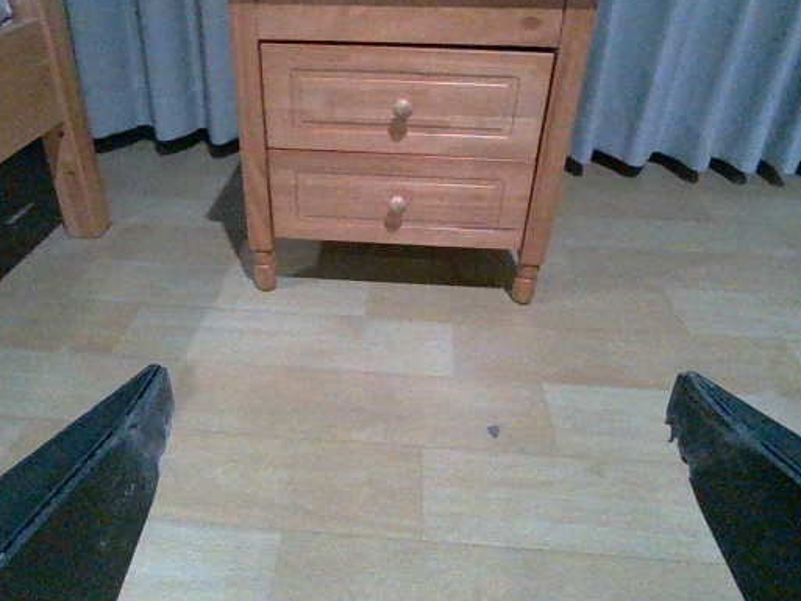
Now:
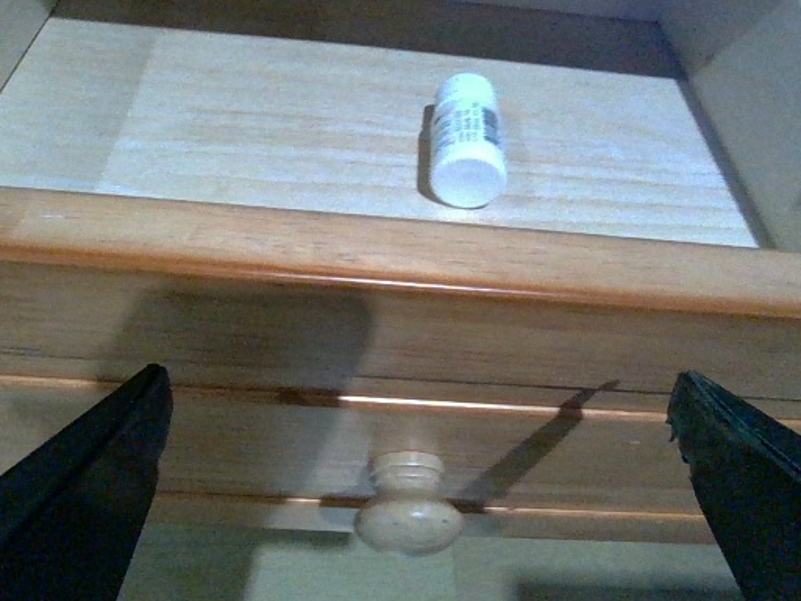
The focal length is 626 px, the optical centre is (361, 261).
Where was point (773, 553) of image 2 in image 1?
on the gripper
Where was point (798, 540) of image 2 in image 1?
on the gripper
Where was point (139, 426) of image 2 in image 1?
on the gripper
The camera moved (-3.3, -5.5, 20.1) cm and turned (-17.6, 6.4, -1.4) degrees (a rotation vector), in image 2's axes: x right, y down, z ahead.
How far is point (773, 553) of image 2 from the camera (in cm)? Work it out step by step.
Same point in image 1: it moves with the camera, so can't triangulate
Estimated depth ≈ 8.0 cm
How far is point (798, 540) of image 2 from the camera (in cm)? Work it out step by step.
Same point in image 1: it moves with the camera, so can't triangulate
Estimated depth ≈ 7.6 cm
